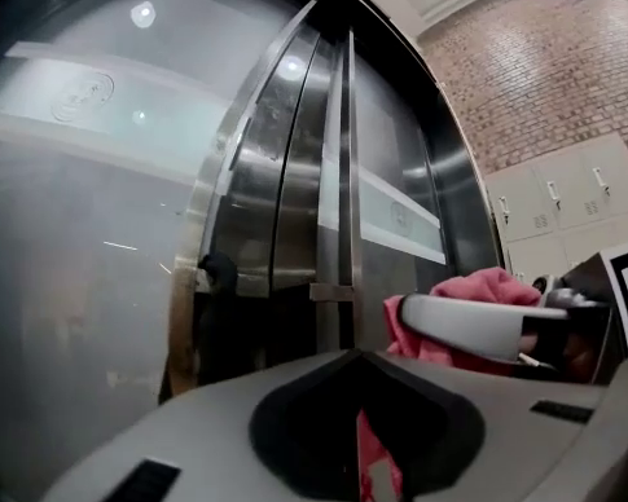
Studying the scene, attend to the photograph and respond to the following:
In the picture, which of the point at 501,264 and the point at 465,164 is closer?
the point at 501,264

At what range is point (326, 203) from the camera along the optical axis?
1.422 feet

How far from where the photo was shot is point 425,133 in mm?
1028

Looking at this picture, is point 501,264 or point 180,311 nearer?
point 180,311

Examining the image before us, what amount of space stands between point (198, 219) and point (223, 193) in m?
0.12

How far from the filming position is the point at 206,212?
0.693ft

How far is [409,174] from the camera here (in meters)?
0.76

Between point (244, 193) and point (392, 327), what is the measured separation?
30.9cm

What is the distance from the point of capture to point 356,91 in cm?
68.4

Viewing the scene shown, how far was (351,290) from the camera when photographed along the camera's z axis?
1.009 ft

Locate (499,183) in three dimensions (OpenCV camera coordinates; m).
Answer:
(1.015, -0.401, 0.766)

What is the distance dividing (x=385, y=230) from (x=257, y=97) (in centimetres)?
48.6

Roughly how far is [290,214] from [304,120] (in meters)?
0.27

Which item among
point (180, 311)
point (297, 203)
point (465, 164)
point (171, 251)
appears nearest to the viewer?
point (180, 311)

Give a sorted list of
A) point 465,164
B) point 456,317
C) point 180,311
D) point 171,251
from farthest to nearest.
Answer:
point 465,164, point 171,251, point 180,311, point 456,317

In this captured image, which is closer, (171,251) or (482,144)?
(171,251)

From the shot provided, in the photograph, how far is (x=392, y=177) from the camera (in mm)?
663

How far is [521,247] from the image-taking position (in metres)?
0.64

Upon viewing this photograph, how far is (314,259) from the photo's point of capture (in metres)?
0.38

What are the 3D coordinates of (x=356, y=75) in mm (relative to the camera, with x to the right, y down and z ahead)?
(166, -835, 730)

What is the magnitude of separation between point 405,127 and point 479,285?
1.12 m

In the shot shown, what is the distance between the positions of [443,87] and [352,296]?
105.01 inches

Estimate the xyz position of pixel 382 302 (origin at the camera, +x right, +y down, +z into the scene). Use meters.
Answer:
(0.178, 0.136, 0.480)
